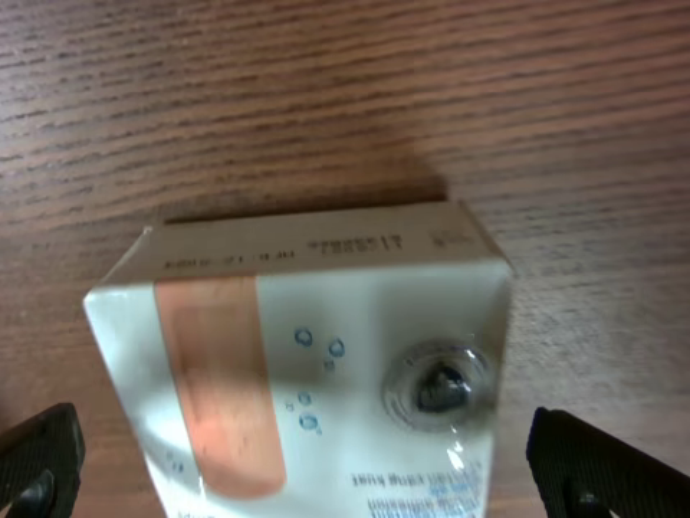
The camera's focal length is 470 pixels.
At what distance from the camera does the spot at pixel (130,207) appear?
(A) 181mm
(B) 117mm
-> B
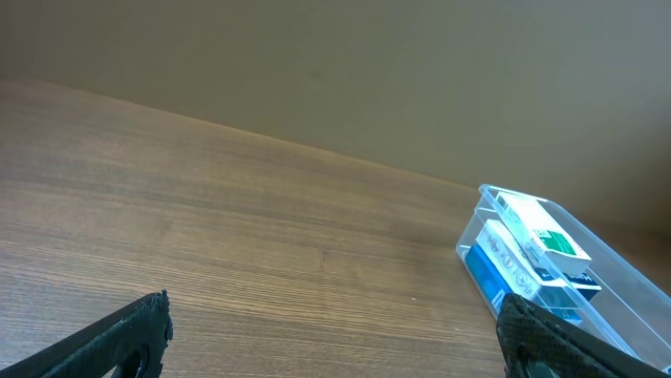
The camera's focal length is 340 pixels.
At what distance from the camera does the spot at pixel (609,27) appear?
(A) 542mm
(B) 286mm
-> A
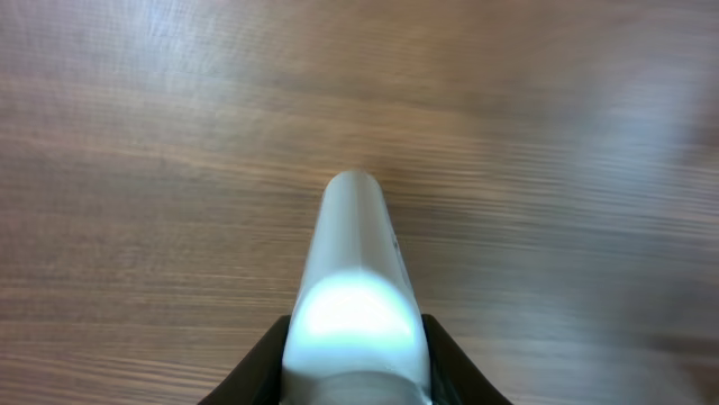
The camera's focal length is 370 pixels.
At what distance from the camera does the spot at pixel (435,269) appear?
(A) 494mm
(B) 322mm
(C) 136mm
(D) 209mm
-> D
